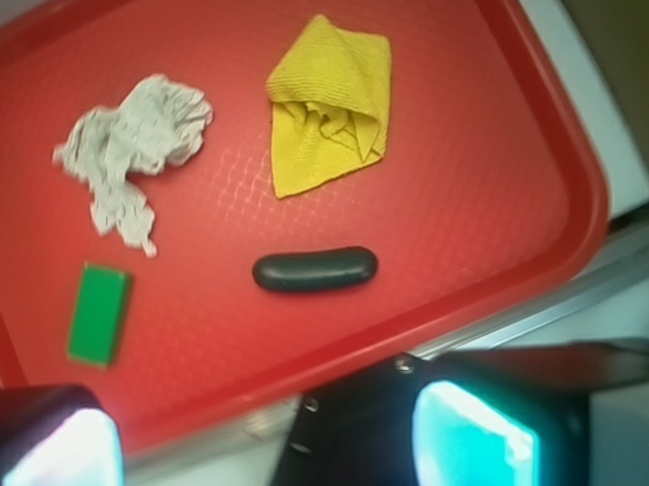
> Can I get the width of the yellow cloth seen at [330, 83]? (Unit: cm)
7.0
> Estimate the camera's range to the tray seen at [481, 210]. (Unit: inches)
10.1
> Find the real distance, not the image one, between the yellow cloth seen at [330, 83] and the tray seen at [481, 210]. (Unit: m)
0.122
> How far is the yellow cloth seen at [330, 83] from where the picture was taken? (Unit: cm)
22.7
